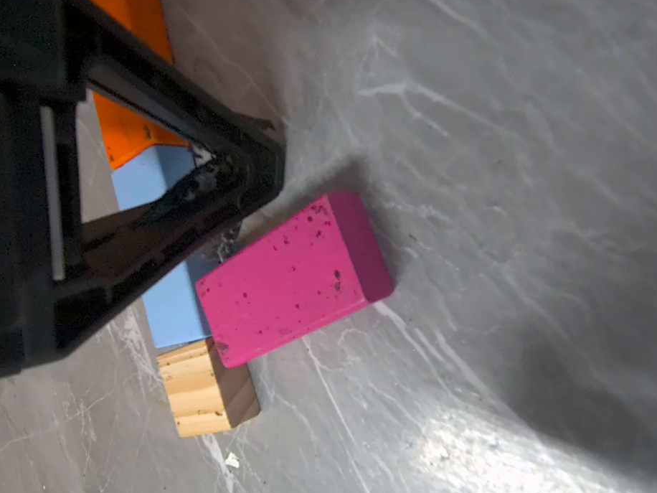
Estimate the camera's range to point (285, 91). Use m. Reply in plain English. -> Point (285, 91) has a depth from the camera of 0.148 metres.
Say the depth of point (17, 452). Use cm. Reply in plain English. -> Seen from the camera, point (17, 452) lies at a depth of 30.4 centimetres.
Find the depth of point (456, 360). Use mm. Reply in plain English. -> From the viewpoint of this photo, point (456, 360) is 121 millimetres away.
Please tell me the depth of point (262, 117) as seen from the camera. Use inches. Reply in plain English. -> Along the camera's viewing axis, point (262, 117) is 6.1 inches out.
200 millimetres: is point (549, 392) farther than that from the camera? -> no
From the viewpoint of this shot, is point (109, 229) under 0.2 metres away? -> yes
